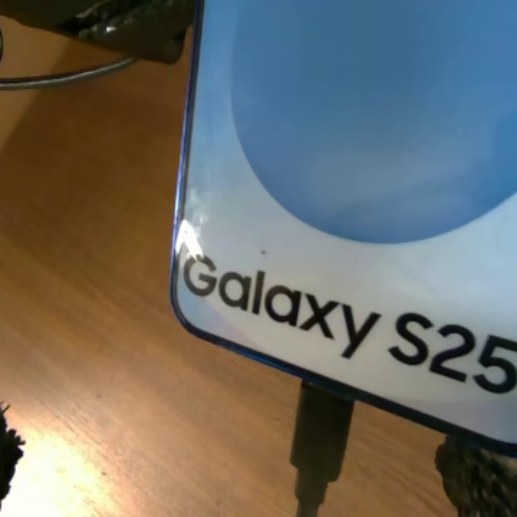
<question>What's the left-right, up-down, front-back correction to get the jaws on the phone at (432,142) in cm? No need to be exact.</question>
<answer>I'd say 3 cm right, 6 cm up and 1 cm back.</answer>
